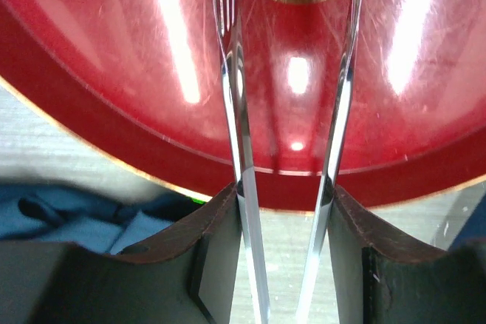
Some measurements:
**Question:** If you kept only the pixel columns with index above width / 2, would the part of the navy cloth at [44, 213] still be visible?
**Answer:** no

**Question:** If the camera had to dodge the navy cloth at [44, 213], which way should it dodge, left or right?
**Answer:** right

